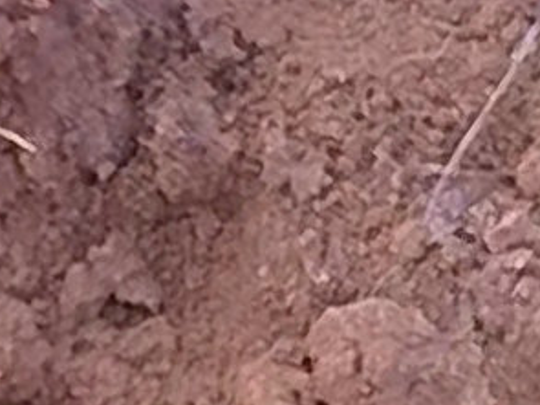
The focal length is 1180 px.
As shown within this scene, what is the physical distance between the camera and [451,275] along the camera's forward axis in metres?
0.532

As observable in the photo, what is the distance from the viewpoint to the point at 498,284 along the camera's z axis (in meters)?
0.524

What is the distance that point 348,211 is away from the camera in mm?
558

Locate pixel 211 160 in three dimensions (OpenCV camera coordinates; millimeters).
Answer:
(-27, -19, 557)

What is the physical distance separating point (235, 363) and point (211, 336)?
27 millimetres

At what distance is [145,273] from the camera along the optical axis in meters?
0.578

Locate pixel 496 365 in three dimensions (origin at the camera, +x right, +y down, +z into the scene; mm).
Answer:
(101, 72, 517)

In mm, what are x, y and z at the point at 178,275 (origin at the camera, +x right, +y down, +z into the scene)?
(-45, 37, 598)

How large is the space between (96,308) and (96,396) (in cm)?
4.5

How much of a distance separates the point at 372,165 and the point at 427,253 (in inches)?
2.03

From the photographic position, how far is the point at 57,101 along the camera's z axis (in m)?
0.562

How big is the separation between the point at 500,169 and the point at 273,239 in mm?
114

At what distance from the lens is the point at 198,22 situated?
0.587 meters

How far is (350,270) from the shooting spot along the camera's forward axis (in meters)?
0.550

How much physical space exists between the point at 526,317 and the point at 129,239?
20.3 centimetres

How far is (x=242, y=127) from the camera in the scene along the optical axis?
0.589m

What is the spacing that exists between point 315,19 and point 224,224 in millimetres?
127

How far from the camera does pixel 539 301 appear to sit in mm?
522

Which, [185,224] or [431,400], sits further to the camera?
[185,224]
